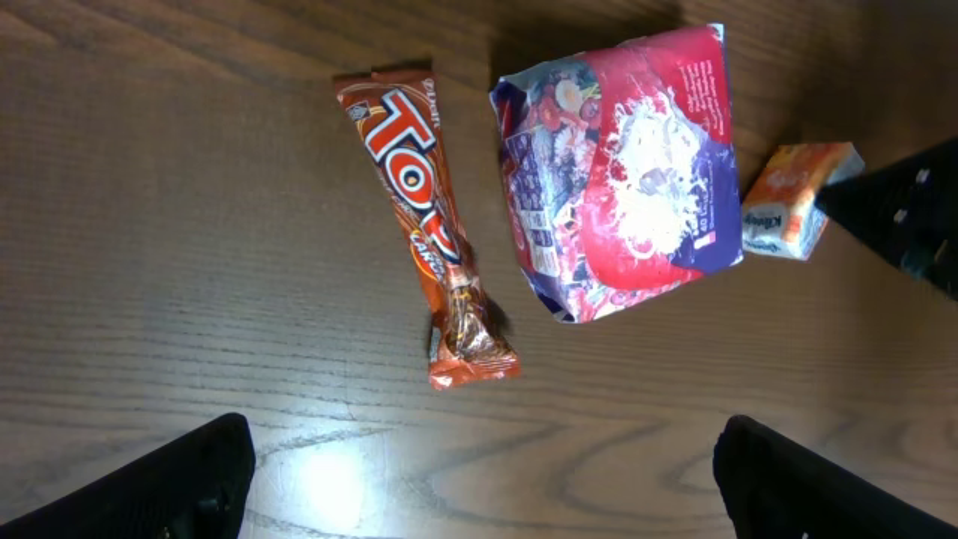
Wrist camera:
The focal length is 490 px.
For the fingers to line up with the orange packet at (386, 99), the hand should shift 0.05 metres left.
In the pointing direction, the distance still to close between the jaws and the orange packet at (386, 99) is 0.18 metres.
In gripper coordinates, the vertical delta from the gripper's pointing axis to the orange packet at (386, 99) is 0.04 metres up.
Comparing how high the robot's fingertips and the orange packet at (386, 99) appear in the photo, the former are lower.
